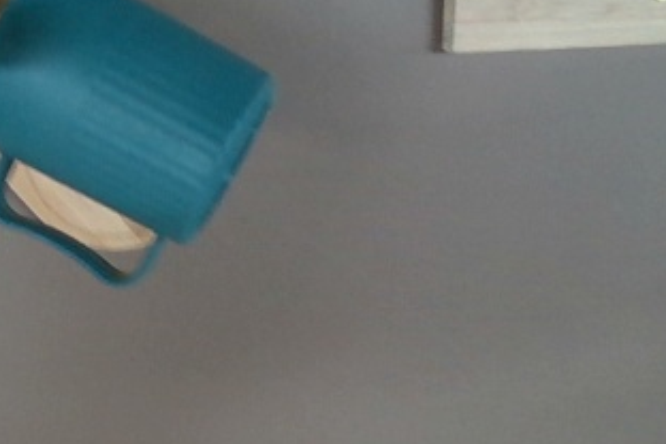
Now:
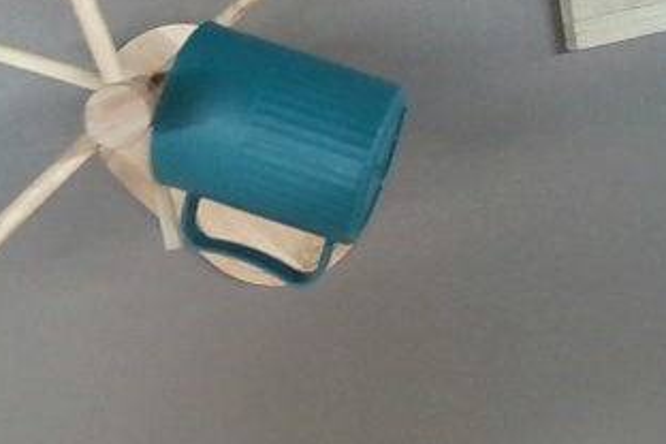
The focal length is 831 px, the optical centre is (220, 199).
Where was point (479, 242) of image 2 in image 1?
[321, 232]
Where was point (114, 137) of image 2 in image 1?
out of view
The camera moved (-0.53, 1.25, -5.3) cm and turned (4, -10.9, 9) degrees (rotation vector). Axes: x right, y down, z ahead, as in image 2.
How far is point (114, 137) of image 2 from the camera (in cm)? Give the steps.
Same point in image 1: out of view, so can't triangulate
Depth by eye ≈ 30.9 cm
